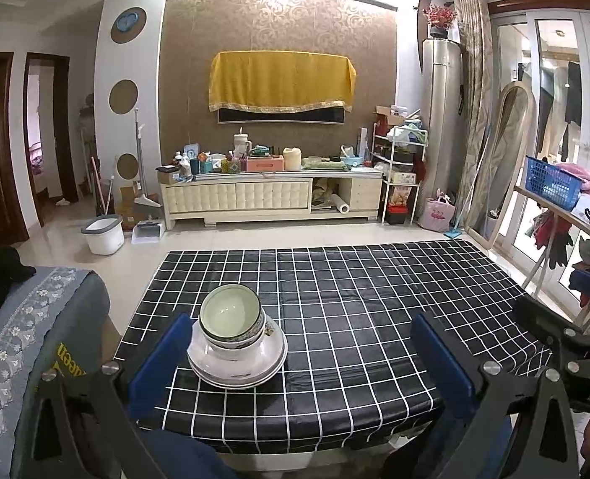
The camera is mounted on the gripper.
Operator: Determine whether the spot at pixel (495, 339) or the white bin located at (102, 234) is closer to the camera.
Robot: The spot at pixel (495, 339).
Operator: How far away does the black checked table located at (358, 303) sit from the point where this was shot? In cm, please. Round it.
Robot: 58 cm.
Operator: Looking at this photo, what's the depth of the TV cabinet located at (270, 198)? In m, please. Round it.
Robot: 1.89 m.
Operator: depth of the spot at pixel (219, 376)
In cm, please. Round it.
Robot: 34 cm.
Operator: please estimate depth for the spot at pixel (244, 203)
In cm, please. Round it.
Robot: 187 cm.
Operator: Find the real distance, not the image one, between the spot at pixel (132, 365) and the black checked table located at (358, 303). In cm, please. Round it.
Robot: 56 cm.
